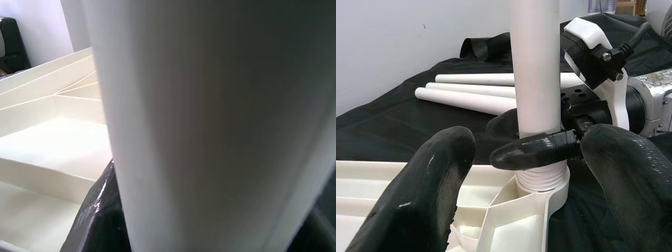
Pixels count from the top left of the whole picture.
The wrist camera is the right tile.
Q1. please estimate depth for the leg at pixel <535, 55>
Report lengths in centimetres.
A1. 16.3 centimetres.

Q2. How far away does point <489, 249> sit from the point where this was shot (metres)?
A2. 0.201 metres.

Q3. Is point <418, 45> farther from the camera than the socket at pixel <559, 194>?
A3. Yes.

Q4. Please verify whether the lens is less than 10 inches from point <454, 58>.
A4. No.

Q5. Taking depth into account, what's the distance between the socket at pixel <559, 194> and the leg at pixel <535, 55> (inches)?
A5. 5.4 inches.

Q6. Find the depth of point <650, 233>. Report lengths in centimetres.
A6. 6.1 centimetres.

